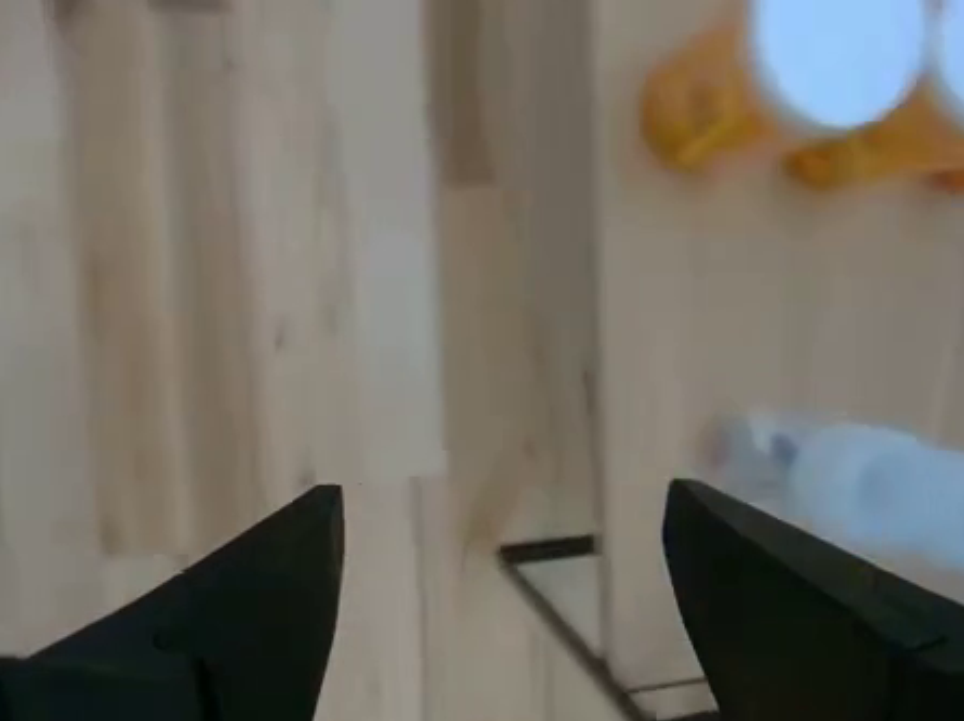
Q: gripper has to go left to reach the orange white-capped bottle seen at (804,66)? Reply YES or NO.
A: NO
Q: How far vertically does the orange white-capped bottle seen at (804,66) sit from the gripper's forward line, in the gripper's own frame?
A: up by 71 millimeters
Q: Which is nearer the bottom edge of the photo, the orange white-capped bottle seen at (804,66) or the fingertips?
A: the fingertips
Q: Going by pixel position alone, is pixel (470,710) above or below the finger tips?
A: below
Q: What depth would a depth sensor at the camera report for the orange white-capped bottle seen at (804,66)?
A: 162 millimeters
